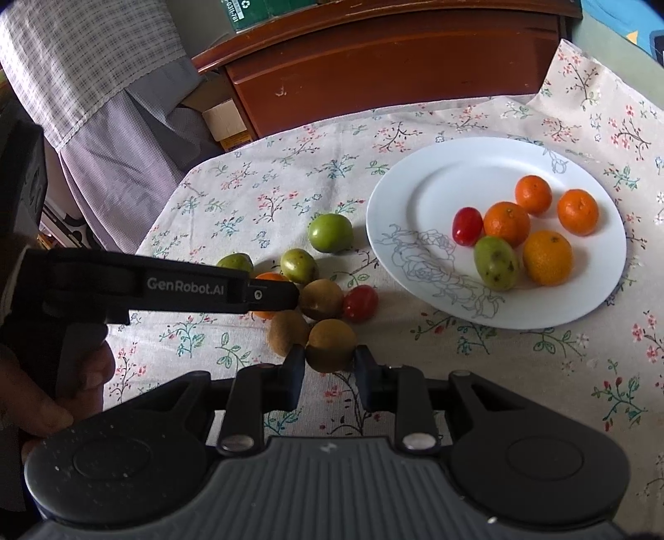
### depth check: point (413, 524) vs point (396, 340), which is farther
Point (396, 340)

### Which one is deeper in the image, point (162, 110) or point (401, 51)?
Point (162, 110)

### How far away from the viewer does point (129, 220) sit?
About 22 in

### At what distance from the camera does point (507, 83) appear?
About 11 in

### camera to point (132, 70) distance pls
About 16 in

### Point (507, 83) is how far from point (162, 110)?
About 22 in

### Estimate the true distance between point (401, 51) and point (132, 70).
About 19 in

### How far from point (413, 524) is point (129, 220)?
About 28 in

